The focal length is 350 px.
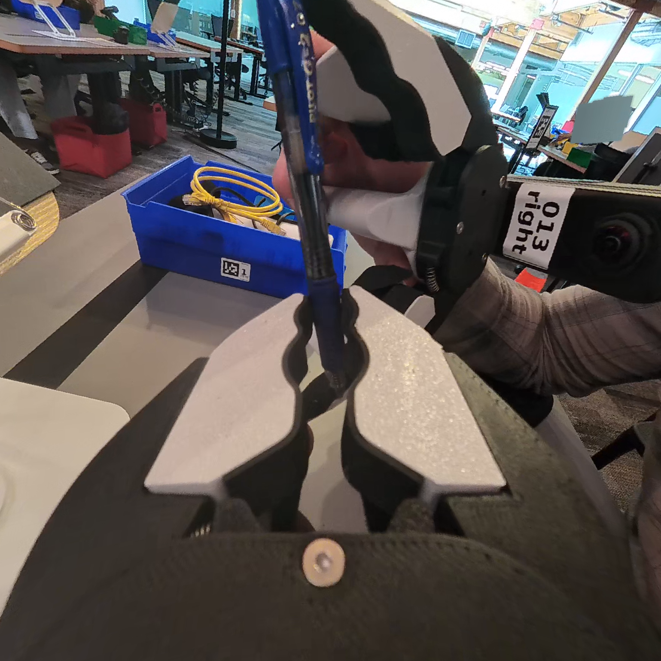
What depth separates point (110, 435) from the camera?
0.29 m

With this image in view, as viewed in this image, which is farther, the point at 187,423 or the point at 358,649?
the point at 187,423

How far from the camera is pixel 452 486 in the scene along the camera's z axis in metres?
0.06

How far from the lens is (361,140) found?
15.8cm

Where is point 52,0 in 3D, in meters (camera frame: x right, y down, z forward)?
(-1.527, -1.821, 1.827)

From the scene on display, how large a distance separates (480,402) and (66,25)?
114.80 inches

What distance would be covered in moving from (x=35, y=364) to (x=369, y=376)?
0.38 metres

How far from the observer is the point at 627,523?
1.172 feet

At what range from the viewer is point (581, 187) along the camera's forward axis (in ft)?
0.51

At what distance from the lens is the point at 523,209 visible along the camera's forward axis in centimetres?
18.0

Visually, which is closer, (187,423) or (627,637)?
(627,637)

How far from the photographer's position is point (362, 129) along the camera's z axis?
0.505 ft

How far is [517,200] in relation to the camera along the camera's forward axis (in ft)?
0.60

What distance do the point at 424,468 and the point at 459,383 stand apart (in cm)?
2.7

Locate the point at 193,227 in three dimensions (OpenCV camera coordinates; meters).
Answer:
(-0.173, -0.131, 0.429)

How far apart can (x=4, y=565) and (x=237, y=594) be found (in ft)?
0.91

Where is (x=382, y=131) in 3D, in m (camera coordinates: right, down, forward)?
(0.023, -0.088, 0.150)

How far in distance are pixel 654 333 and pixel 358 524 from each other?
0.32 m

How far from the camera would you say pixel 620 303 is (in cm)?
33.2

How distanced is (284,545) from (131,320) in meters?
0.42
